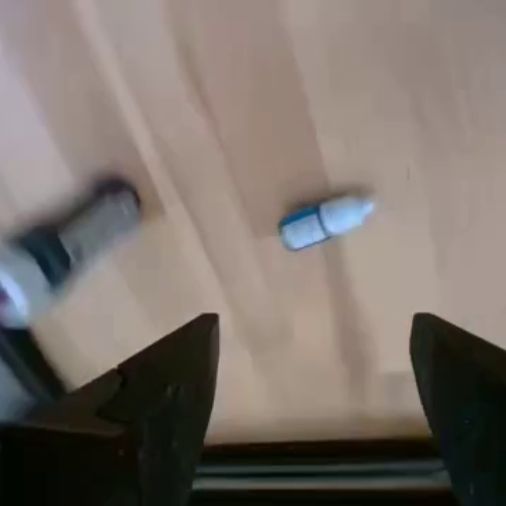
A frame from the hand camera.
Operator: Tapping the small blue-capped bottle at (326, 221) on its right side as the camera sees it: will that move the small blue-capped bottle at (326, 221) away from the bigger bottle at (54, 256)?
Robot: no
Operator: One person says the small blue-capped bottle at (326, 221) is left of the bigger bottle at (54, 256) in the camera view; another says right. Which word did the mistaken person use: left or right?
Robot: left
